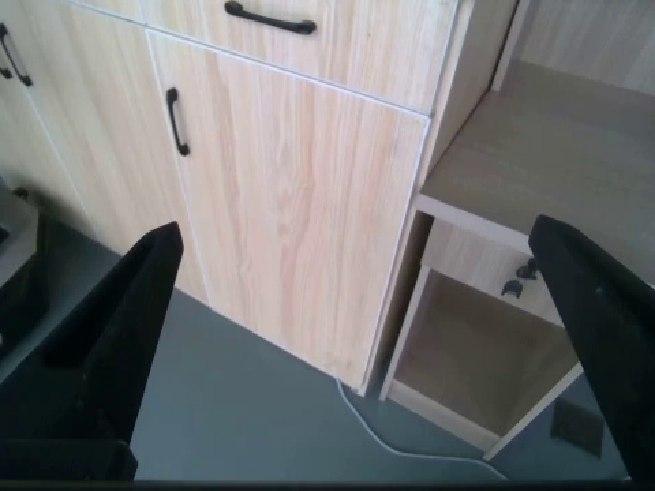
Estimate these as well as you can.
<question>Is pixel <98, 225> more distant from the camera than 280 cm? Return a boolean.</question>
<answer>false</answer>
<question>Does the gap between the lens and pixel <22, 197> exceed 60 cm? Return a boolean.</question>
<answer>true</answer>
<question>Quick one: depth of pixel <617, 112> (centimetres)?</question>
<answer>72.9 cm</answer>
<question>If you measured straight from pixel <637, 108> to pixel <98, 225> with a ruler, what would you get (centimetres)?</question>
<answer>117.6 cm</answer>
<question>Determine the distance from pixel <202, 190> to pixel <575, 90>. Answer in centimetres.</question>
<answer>65.4 cm</answer>
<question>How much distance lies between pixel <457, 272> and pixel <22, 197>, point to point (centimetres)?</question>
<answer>117.6 cm</answer>
